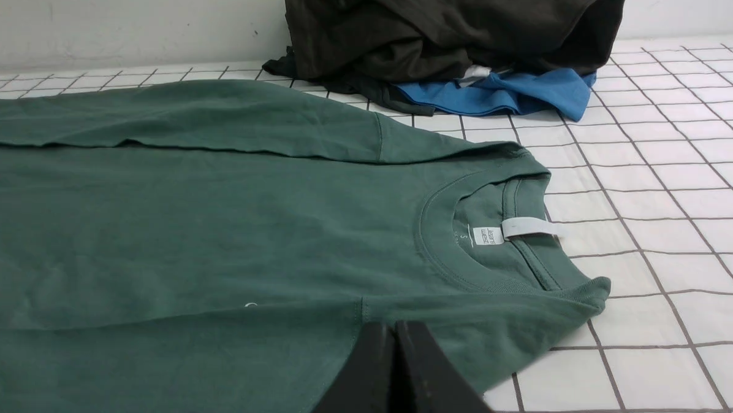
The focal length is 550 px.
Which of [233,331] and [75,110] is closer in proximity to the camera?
[233,331]

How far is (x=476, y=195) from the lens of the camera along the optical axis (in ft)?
1.424

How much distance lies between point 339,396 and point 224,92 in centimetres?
53.8

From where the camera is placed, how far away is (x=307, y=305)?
0.333 metres

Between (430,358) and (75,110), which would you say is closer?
(430,358)

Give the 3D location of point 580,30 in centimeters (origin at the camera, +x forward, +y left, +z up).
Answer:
(56.7, -21.7, 17.8)

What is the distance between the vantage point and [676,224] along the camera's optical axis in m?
0.387

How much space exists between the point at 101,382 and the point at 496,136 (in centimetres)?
38.0

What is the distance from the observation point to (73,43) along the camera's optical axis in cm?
75.8

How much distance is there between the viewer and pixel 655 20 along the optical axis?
2.315 feet

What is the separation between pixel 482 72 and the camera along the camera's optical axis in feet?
1.937

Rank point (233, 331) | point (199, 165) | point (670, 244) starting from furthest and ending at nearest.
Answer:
point (199, 165) → point (670, 244) → point (233, 331)

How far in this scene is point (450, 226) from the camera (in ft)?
1.320

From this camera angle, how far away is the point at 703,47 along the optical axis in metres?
0.680

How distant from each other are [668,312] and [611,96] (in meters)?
0.325

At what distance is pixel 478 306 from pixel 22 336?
0.271 metres

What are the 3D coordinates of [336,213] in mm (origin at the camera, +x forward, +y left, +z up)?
(428, 23, -6)

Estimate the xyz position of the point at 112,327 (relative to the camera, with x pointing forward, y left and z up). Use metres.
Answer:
(0.338, 0.153, -0.073)

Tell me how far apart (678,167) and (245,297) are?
0.357m

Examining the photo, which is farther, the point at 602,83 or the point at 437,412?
the point at 602,83

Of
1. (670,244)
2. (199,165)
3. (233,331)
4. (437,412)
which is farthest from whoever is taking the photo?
(199,165)

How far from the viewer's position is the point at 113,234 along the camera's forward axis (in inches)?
16.78

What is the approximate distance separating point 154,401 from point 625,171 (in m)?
0.383
